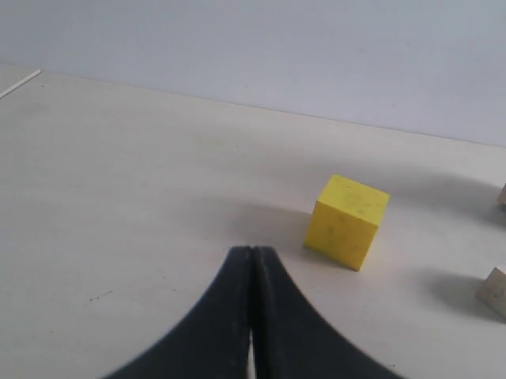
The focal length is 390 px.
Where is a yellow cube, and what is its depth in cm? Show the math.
Location: (349, 222)
Endpoints: (330, 257), (360, 183)
Size in the image = √((360 − 330)² + (257 − 183)²) = 80 px
True size ≈ 8.1 cm
Distance from the camera = focal length × true size / size in the image = 390 × 8.1 / 80 = 39.5 cm
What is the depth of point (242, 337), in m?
0.071
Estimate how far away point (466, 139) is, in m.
0.694
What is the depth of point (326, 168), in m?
0.542
